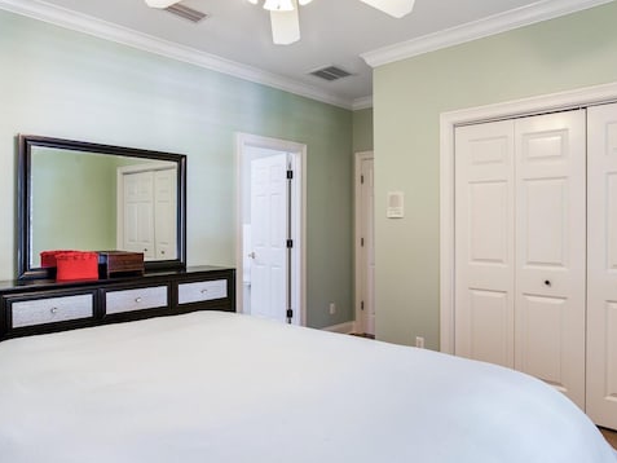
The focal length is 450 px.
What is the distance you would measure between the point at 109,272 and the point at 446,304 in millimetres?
2356

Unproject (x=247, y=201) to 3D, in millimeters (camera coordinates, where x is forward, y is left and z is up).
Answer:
(5638, 738, 376)

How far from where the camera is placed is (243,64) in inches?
155

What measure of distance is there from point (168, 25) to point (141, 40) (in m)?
0.31

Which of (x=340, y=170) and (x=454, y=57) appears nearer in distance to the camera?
(x=454, y=57)

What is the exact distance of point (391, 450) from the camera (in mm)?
928

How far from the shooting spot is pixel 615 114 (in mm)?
2534

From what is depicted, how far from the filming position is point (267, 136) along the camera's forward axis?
4248mm

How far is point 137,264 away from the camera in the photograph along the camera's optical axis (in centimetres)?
320

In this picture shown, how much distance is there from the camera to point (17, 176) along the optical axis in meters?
2.93

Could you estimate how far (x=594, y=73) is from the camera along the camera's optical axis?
2.58m

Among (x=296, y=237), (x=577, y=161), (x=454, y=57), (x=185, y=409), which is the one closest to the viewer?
(x=185, y=409)

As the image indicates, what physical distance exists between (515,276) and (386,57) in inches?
78.0

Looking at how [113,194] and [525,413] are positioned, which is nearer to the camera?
[525,413]

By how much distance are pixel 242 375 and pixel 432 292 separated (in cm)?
232

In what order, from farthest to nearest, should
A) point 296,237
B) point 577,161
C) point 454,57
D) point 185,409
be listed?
point 296,237 > point 454,57 > point 577,161 > point 185,409

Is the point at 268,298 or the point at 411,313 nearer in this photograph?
the point at 411,313

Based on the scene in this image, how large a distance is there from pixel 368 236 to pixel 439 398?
391cm

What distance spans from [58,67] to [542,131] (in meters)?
3.20

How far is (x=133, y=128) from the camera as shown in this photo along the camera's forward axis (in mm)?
3437

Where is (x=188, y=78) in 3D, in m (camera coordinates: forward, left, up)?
(3.71, 0.96, 1.24)

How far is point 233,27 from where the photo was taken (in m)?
3.22

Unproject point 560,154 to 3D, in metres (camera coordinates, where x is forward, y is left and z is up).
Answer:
(2.76, -1.62, 0.49)
